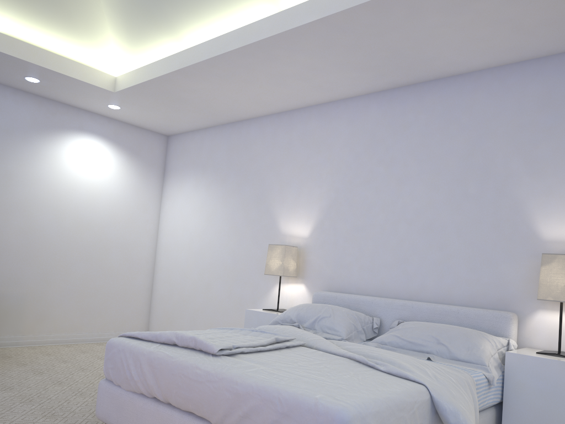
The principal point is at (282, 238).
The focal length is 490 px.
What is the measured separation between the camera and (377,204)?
12.9 feet

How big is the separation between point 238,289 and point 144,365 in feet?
8.35

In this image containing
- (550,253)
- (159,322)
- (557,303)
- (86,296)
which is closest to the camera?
(550,253)

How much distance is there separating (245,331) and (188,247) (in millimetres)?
2703

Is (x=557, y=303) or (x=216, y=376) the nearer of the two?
(x=216, y=376)

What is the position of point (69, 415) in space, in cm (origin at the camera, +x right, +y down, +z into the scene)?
(-125, 104, 287)

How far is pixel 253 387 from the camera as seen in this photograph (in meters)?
1.92

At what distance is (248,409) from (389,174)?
2523 millimetres

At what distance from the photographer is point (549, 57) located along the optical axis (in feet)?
10.5

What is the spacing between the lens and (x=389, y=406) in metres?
1.84

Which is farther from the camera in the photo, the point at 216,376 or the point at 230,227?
the point at 230,227

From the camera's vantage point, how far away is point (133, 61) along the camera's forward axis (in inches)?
178

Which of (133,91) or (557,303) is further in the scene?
(133,91)

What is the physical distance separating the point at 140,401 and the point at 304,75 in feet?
8.83

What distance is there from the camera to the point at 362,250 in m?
4.00

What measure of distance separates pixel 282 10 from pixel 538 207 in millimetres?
2151

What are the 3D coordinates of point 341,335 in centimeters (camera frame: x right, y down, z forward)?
(40, 67, 336)

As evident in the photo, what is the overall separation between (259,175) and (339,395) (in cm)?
335

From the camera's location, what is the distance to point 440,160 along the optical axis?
362cm

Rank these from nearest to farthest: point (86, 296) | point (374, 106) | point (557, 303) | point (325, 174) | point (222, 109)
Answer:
point (557, 303) → point (374, 106) → point (325, 174) → point (222, 109) → point (86, 296)

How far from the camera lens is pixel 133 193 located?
18.7 feet

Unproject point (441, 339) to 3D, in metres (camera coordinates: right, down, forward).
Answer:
(0.96, 0.61, 2.95)

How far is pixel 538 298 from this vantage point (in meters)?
2.84
